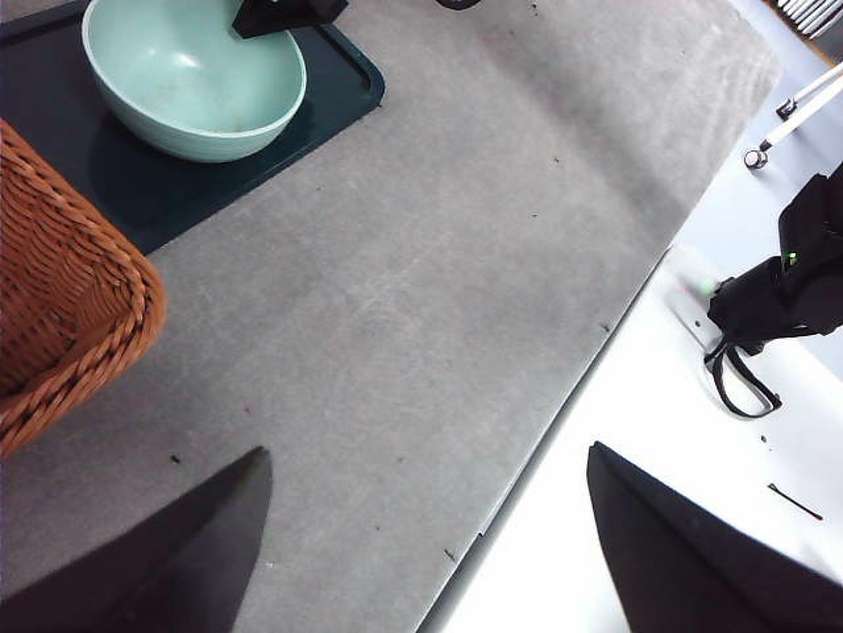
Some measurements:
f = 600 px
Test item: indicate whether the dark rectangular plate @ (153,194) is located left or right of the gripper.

left

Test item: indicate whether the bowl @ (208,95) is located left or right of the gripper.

left

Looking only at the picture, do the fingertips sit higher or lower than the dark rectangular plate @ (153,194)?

Lower.

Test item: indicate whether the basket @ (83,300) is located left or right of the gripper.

left

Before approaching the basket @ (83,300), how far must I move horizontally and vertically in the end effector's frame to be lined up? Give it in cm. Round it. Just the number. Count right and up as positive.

-17, -2

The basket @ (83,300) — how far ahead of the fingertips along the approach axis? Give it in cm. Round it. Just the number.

17

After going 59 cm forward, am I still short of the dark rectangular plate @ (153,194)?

No.

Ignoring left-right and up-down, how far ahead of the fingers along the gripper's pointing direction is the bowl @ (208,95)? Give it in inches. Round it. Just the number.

13

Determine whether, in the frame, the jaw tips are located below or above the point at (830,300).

Below.

